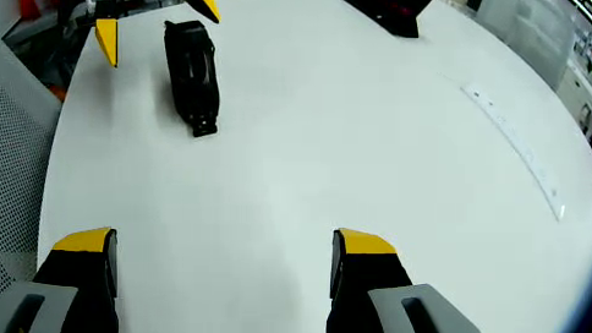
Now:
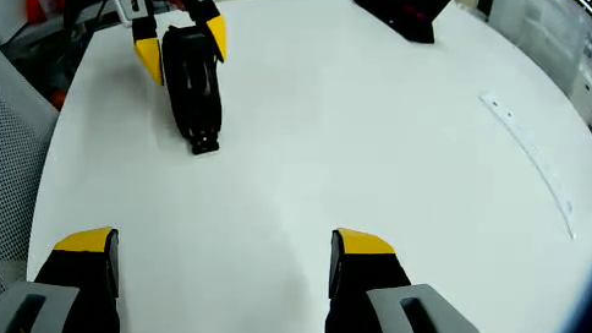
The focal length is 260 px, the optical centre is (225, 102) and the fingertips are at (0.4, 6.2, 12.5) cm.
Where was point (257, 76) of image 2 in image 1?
[250, 68]
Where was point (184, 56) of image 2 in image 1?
[184, 48]
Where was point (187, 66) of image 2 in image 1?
[190, 57]
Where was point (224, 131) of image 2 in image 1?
[221, 116]
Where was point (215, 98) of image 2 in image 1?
[213, 86]
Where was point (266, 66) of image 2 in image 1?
[258, 59]
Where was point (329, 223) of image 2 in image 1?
[327, 221]
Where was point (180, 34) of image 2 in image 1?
[181, 28]
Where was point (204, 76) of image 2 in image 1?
[204, 66]
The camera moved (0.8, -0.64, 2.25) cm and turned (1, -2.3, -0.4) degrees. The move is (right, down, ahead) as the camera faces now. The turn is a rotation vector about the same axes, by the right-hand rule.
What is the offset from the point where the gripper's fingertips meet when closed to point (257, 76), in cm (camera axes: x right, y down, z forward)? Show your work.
Same point in image 1: (250, 68)
Lens distortion: small
Corrected for the turn = (250, 68) rotated by (-1, 2.3, 0.4) degrees = (261, 73)
Parallax in x = 261 - 257 = 4 px, too small to triangulate
Estimated depth: about 31.7 cm
Right of the camera: about 4.0 cm
Down from the camera: about -3.3 cm
Offset = (right, down, depth) - fingertips = (4.0, -3.3, 31.7) - (0.4, 6.2, 12.5) = (3.6, -9.5, 19.2) cm
Between the fingers? no
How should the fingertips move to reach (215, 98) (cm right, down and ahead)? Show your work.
Same point in image 1: (213, 86)
Lens distortion: too large to triangulate
Estimated depth: about 22.7 cm
Right of the camera = (x - centre x) * depth / focal length = (215 - 225) * 22.7 / 260 = -0.9 cm
Down from the camera = (y - centre y) * depth / focal length = (98 - 102) * 22.7 / 260 = -0.3 cm
Offset = (right, down, depth) - fingertips = (-0.9, -0.3, 22.7) - (0.4, 6.2, 12.5) = (-1.3, -6.5, 10.2) cm
Between the fingers? no
